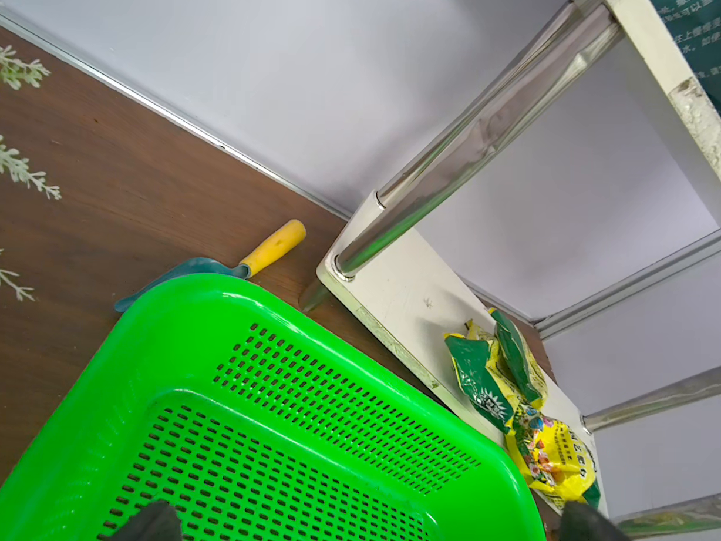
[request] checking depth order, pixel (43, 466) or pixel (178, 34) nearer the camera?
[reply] pixel (43, 466)
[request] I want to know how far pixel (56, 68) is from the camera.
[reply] around 377 millimeters
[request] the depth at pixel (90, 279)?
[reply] around 306 millimeters
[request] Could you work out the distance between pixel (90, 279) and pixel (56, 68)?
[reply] around 212 millimeters
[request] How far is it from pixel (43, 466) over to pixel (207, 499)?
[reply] around 140 millimeters
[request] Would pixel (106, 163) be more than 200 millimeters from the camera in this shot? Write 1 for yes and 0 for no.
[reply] 1
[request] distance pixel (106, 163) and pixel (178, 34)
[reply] around 140 millimeters
